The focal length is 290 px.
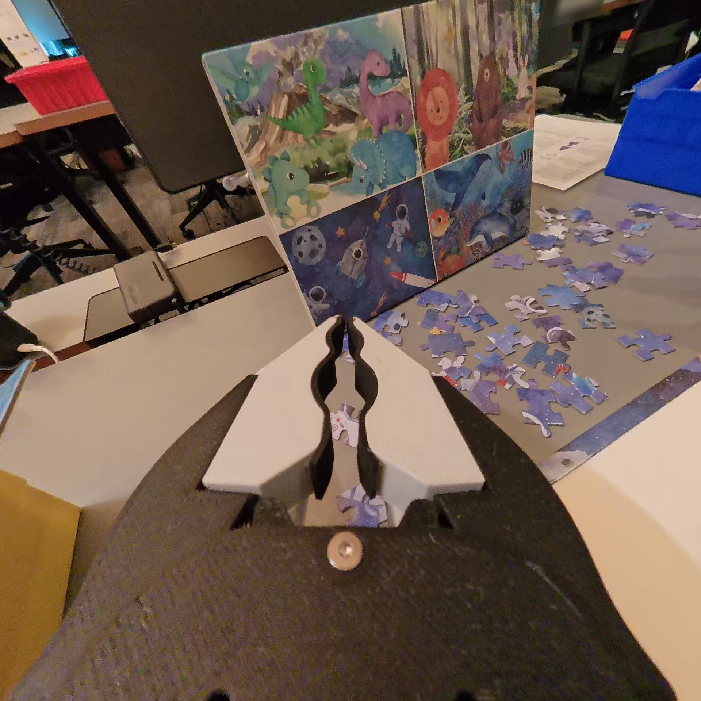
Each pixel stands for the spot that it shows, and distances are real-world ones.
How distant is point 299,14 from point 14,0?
16.003 ft

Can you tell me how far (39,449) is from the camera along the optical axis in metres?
0.261

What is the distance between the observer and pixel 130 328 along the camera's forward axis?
361mm

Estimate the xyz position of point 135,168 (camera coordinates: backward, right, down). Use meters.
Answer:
(-3.057, -2.237, -1.888)

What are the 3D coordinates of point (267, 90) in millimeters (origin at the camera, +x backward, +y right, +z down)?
(-200, -57, -177)

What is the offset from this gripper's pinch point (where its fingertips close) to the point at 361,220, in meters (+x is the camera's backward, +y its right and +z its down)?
(-0.113, 0.010, -0.103)

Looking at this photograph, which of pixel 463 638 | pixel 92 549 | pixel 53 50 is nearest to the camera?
pixel 463 638

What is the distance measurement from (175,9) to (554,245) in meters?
0.406

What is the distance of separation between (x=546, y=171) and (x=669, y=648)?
0.565 m

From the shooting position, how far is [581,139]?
1.740ft

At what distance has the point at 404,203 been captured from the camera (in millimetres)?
280

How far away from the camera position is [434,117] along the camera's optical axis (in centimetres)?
26.2

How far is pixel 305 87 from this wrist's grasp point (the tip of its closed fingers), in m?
0.185

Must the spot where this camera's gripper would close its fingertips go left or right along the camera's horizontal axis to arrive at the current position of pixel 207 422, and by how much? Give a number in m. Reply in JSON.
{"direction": "left", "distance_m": 0.038}

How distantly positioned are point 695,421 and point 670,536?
0.299 feet

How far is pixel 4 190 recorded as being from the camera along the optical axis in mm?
1357

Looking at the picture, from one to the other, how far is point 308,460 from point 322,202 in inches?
9.06

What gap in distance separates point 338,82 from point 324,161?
0.052 meters

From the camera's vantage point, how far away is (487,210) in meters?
0.328

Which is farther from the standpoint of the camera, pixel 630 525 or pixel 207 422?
pixel 630 525

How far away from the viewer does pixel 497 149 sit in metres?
0.304

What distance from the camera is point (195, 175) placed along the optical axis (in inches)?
8.71

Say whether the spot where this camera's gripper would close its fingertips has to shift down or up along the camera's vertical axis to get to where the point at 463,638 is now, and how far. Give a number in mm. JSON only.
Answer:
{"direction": "down", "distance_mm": 55}

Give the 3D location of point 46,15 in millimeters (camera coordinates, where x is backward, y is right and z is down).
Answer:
(-2865, -2965, -3263)

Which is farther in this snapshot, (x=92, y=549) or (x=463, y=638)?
(x=92, y=549)

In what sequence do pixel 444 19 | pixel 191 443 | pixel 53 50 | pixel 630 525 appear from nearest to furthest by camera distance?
pixel 191 443, pixel 630 525, pixel 444 19, pixel 53 50

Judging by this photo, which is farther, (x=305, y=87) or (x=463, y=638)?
(x=305, y=87)
